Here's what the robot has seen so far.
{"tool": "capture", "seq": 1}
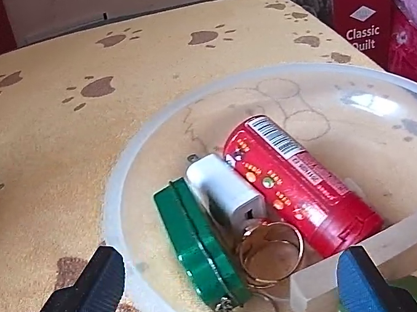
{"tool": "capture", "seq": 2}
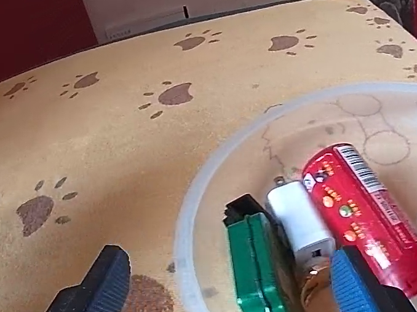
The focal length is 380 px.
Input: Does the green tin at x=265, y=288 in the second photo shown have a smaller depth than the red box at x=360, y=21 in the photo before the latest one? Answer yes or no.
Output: Yes
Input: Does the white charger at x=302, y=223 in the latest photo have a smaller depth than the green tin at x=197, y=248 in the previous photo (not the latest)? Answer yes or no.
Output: No
